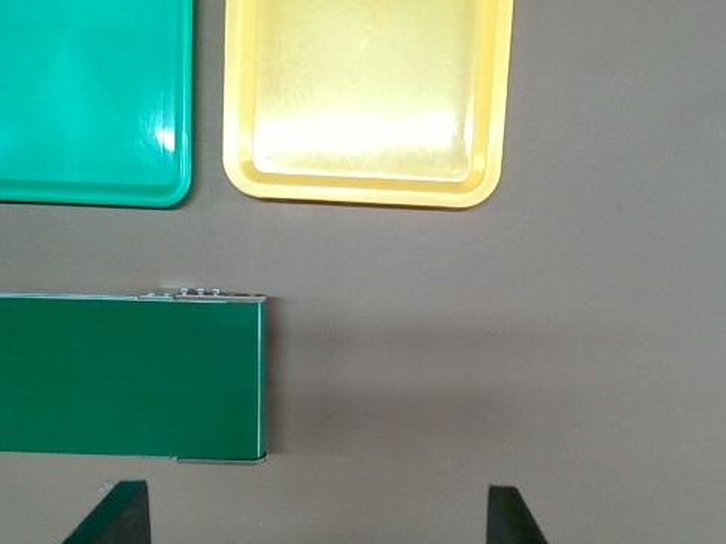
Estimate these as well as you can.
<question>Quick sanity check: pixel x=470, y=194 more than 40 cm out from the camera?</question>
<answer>yep</answer>
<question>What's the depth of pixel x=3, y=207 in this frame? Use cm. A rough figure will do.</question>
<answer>58 cm</answer>
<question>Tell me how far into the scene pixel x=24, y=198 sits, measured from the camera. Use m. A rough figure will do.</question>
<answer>0.56 m</answer>
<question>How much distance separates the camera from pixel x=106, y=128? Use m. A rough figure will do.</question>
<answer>0.57 m</answer>
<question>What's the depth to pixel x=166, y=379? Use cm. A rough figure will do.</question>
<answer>53 cm</answer>
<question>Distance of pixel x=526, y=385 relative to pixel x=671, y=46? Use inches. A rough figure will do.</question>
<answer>14 in</answer>
